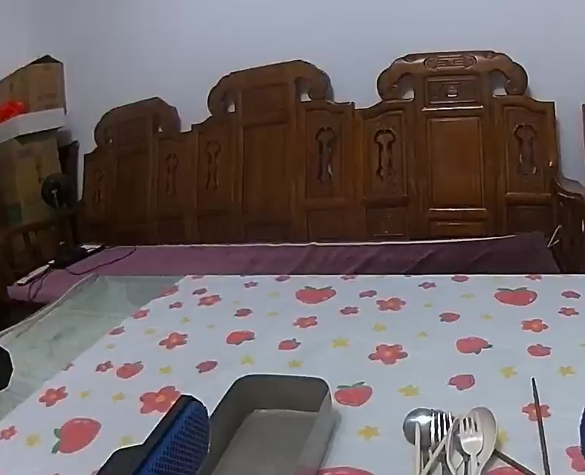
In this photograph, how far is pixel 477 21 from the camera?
4.571 feet

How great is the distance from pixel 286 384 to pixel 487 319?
36.2cm

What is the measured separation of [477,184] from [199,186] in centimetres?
110.1

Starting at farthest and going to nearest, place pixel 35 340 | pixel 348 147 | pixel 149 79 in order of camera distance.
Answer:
pixel 149 79, pixel 348 147, pixel 35 340

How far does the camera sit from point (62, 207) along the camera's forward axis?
2.020 m

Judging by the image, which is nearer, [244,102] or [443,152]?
[443,152]

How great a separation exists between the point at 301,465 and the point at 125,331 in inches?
23.03

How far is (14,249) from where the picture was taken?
1.840 m

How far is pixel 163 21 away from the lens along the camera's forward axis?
1.883m

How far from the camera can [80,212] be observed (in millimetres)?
2188

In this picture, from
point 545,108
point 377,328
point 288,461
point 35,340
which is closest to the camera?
point 288,461

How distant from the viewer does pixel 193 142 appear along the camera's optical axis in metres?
1.896

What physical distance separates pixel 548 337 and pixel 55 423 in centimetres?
76.4

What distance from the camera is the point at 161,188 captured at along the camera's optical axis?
1.971m

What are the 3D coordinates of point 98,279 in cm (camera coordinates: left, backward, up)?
(57.0, -124.5, -11.0)

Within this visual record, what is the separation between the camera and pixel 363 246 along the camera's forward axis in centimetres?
151.2

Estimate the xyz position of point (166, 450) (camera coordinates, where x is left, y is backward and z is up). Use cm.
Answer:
(2.9, -8.9, -4.5)

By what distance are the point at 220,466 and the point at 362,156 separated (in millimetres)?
1304

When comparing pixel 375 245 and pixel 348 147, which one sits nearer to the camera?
pixel 375 245

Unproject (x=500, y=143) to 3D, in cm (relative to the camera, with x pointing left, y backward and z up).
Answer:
(-68.6, -140.9, 33.1)

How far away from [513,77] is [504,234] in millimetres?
550

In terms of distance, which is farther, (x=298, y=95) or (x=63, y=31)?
(x=63, y=31)

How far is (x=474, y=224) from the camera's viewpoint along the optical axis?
1.448 meters
